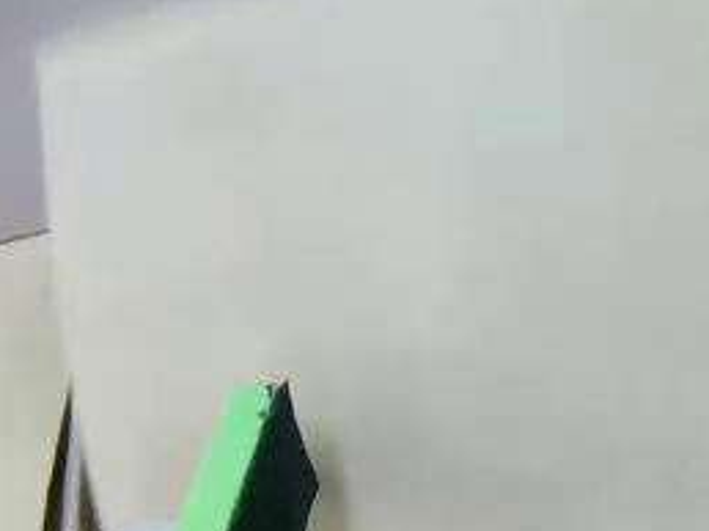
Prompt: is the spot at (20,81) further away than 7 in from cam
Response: yes

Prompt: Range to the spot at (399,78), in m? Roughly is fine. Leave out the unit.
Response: 0.19

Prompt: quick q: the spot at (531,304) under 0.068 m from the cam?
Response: no

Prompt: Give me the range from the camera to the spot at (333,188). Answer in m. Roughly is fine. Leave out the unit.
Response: 0.18

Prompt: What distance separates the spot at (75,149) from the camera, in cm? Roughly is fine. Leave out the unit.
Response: 21

